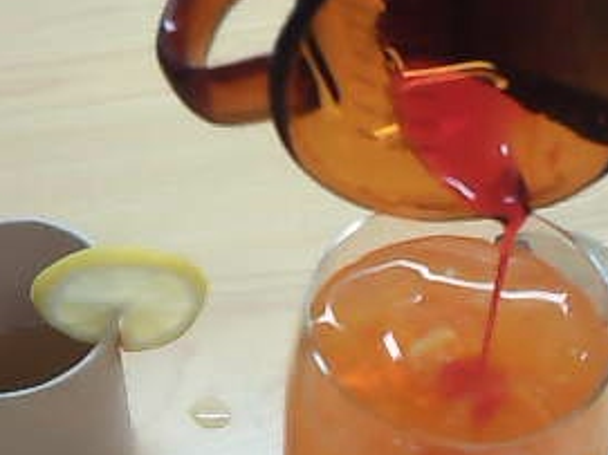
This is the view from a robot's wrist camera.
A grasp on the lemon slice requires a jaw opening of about 5.3 cm.
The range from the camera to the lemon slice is 32.5 cm.
